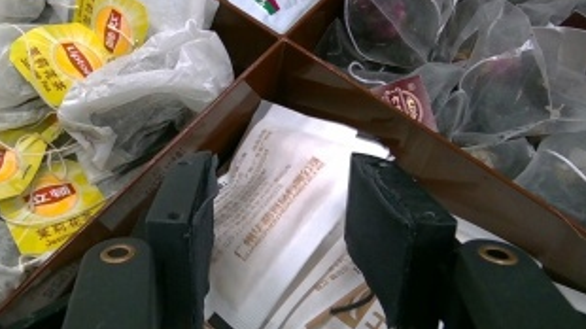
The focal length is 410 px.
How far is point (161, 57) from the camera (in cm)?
12.2
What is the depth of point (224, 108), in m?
0.123
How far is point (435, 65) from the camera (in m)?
0.141
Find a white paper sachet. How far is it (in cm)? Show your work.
Position in the image: (280, 201)
Endpoints: (215, 326), (320, 121)
Span in pixels = √((320 - 215)² + (326 - 121)²) = 230 px
Real span ≈ 7.1 cm
Distance from the camera = focal length × real span / span in pixels = 410 × 7.1 / 230 = 12.7 cm
